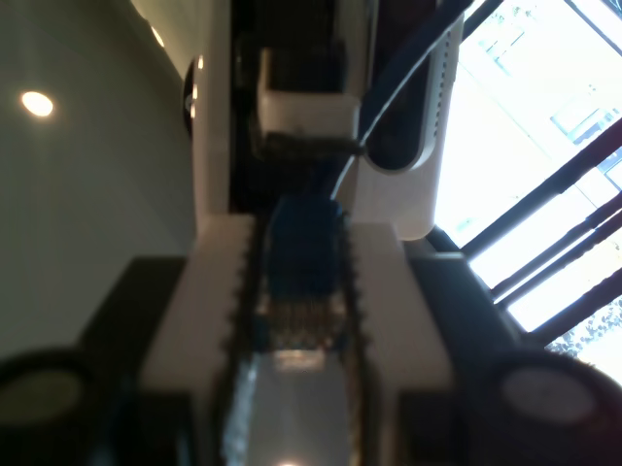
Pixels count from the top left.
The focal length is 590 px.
<question>Find the distance between the surface at (514,83) and the camera. I need it in m.</question>
<answer>2.47</answer>
<question>hey which is further back, the surface at (354,255) or the surface at (529,450)</question>
<answer>surface at (354,255)</answer>
<question>What's the z-distance of the surface at (529,31) from the camera, in m?</question>
<answer>2.46</answer>
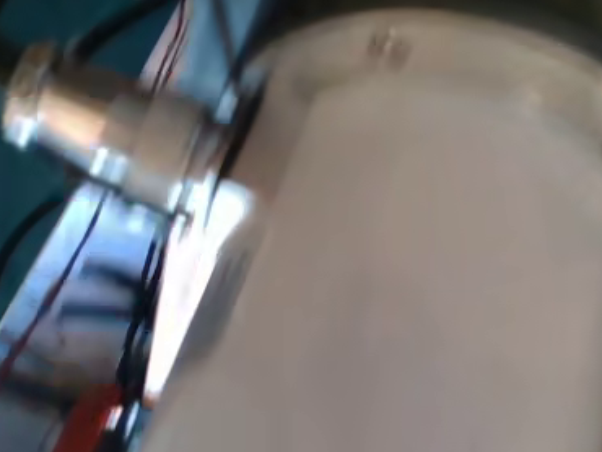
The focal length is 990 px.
<question>Find the distance between the surface at (542,228) and the camera. I need it in m.</question>
<answer>0.19</answer>
<question>hey which is further back, the surface at (412,145) or the surface at (235,26)</question>
<answer>surface at (235,26)</answer>
<question>What's the z-distance of the surface at (519,174) from the camera, in m?</question>
<answer>0.19</answer>
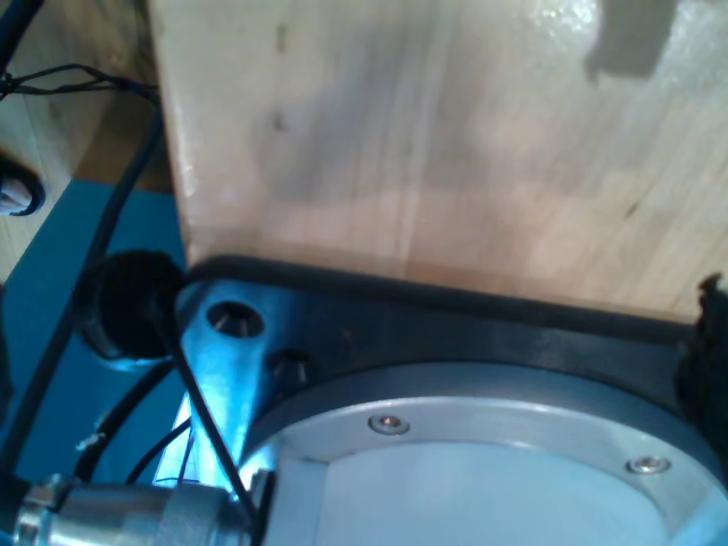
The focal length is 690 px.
<question>Find the distance between the surface at (371,69) and the camera. I need it in m.</question>
<answer>0.10</answer>
<question>hey which is further back, the surface at (539,115) or the surface at (300,381)</question>
<answer>surface at (300,381)</answer>
<question>What's the z-distance of the surface at (431,58) from the camera, in m?</question>
<answer>0.10</answer>
